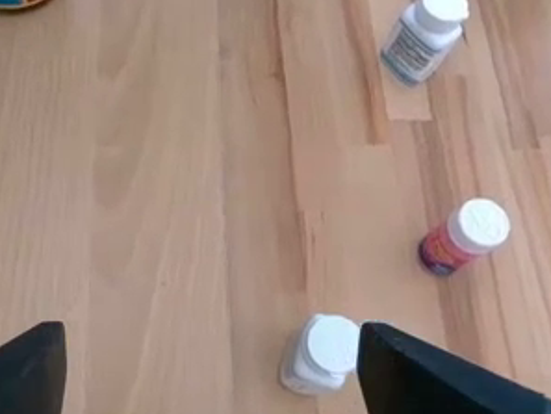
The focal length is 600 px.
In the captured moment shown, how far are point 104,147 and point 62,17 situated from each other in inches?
4.18

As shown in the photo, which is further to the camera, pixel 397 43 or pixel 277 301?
pixel 397 43

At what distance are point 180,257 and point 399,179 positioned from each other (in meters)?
0.28

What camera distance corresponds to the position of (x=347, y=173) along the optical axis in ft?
1.85

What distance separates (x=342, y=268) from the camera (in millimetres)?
525

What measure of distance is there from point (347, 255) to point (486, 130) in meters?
0.19

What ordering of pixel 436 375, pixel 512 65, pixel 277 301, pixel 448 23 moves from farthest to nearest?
pixel 512 65 > pixel 448 23 > pixel 277 301 > pixel 436 375

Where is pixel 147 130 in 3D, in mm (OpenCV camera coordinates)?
(-81, -48, 375)

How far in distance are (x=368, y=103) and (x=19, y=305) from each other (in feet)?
1.29

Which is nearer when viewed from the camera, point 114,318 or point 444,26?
point 114,318

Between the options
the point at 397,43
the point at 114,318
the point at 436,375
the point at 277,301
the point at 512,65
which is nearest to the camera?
the point at 436,375

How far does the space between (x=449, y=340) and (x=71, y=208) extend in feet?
1.09

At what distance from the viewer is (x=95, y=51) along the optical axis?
392 millimetres

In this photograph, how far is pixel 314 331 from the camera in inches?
16.18

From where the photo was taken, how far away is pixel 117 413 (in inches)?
11.92

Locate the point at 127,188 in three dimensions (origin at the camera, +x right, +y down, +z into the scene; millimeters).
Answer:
(-90, -11, 357)

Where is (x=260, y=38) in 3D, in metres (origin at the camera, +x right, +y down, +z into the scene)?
(-0.017, -0.165, 0.607)

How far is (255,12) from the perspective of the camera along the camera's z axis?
24.35 inches

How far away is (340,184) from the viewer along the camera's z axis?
557 mm

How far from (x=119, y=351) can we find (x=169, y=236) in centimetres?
7.3

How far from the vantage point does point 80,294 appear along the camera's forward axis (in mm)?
325

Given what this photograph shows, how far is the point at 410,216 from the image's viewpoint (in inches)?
21.94
